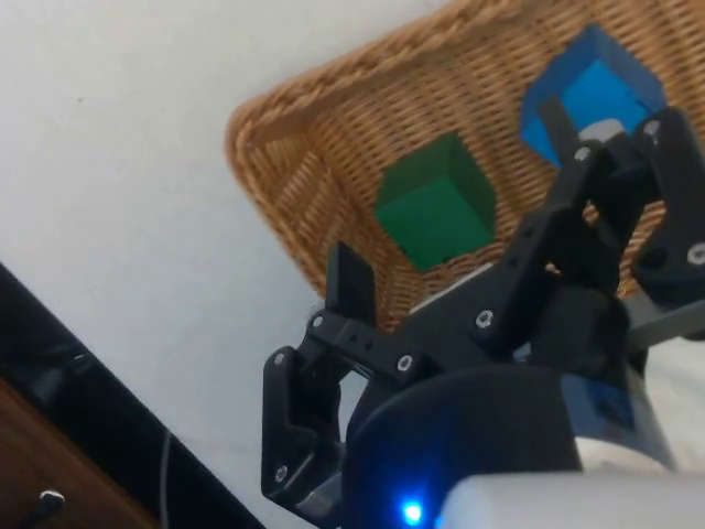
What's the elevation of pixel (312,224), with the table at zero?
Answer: approx. 0.04m
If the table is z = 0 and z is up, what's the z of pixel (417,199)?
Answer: approx. 0.06m
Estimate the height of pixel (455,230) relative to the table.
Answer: approx. 0.06m
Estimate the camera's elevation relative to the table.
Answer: approx. 0.37m
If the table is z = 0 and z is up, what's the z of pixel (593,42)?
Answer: approx. 0.04m
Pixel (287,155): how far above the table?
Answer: approx. 0.03m
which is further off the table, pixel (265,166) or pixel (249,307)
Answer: pixel (265,166)
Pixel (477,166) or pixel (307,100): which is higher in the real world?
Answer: pixel (307,100)
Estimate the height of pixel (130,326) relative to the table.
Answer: approx. 0.00m
